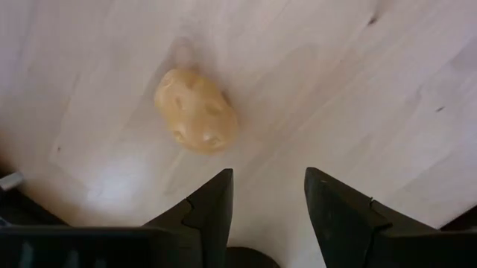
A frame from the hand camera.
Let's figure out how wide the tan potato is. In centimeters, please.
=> approximately 4.0 cm
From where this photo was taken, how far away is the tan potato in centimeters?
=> approximately 13.9 cm
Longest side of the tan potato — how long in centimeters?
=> approximately 5.8 cm
